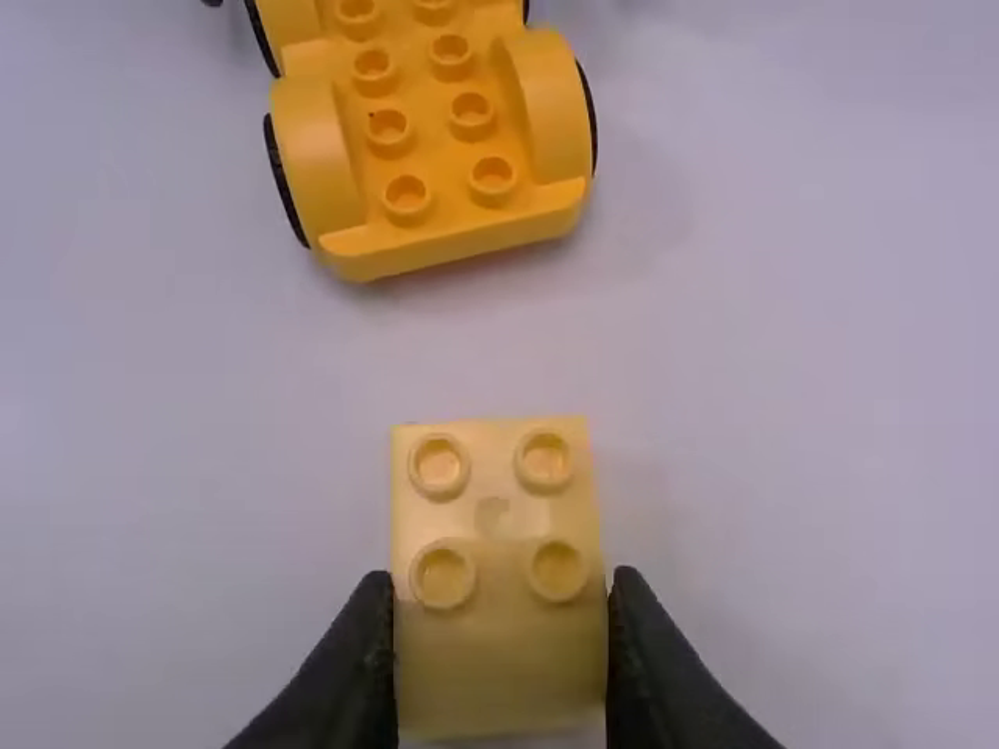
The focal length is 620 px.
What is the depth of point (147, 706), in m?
0.102
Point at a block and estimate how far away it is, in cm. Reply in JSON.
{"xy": [497, 562], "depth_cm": 9.0}
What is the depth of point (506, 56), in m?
0.115
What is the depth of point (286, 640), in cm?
10.6
